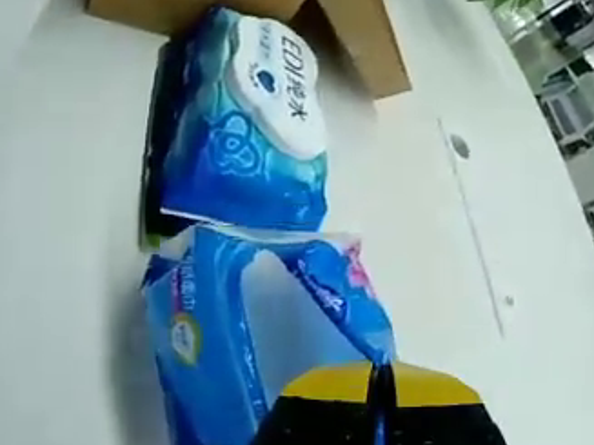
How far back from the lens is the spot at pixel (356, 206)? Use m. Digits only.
0.31
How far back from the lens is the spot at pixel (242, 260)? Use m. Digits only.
0.14
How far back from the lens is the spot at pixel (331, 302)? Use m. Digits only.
0.14
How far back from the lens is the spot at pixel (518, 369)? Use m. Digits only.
0.35
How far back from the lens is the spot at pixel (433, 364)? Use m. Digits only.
0.29
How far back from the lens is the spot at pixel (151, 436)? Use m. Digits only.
0.16
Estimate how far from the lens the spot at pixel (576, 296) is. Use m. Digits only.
0.53
